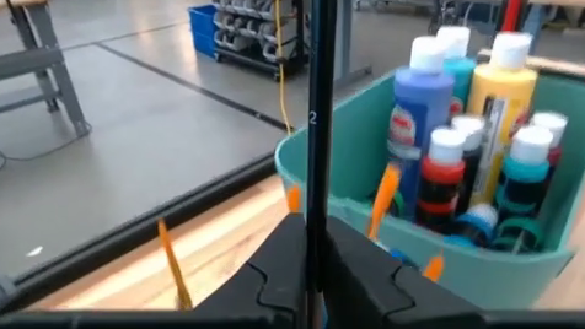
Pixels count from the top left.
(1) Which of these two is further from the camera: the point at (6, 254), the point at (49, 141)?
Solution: Looks like the point at (49, 141).
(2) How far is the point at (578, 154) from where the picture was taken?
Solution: The camera is 0.36 meters from the point at (578, 154).
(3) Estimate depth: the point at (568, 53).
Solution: Around 3.12 meters.
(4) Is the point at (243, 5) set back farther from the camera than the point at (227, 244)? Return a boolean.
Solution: True
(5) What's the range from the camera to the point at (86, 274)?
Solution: Estimated at 0.34 meters.
